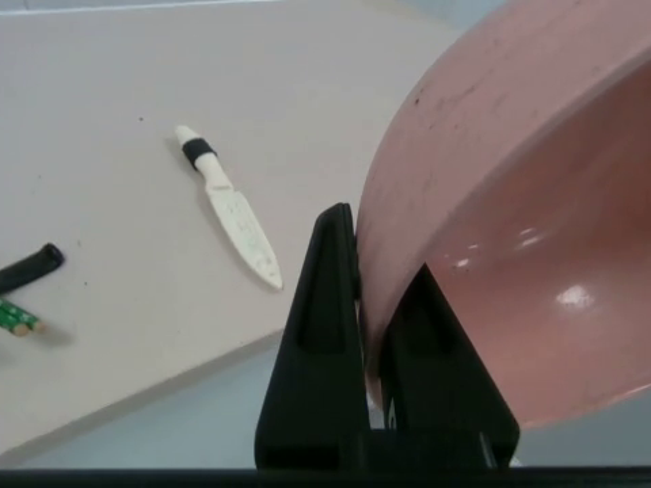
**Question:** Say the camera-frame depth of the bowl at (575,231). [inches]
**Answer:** 6

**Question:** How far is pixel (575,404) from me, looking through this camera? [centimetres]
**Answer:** 15

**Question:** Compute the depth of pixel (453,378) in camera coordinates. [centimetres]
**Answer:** 7

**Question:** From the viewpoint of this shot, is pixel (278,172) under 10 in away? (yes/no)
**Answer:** no

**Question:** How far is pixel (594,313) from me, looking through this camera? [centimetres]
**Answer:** 15

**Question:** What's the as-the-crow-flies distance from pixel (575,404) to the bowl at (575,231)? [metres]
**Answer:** 0.06

